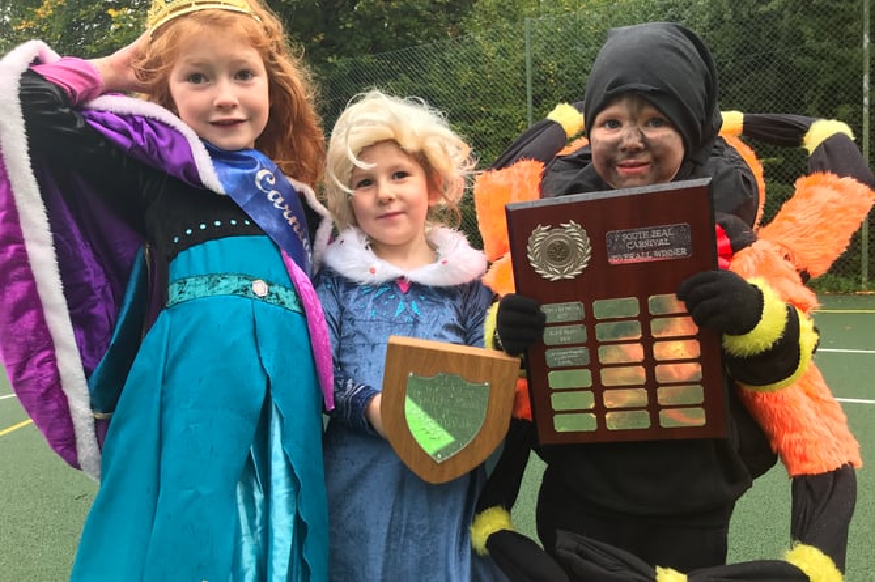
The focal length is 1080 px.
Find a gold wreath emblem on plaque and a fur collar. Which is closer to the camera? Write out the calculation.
Gold wreath emblem on plaque: at (559, 250), depth ≈ 130.4 cm
Fur collar: at (429, 275), depth ≈ 159.1 cm
Compare the depths: 130.4 < 159.1
Closer to the camera: gold wreath emblem on plaque
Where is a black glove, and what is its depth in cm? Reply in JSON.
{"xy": [722, 301], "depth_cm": 124.8}
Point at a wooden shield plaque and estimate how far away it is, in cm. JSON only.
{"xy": [619, 313], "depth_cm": 130.2}
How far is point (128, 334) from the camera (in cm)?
154.6
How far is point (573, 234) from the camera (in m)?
1.30
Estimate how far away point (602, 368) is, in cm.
132.0
